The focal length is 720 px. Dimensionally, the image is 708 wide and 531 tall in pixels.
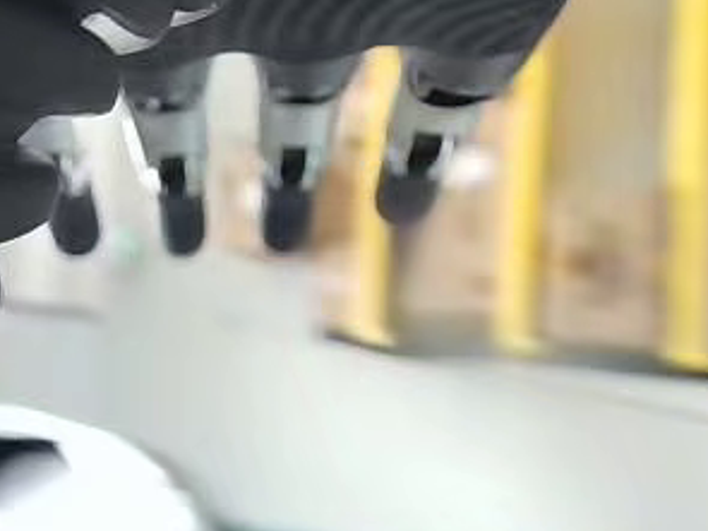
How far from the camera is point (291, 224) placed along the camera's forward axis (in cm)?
19.7

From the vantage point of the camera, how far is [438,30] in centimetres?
10.4

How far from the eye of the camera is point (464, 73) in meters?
0.13

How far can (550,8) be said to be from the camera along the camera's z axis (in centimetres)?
10.9
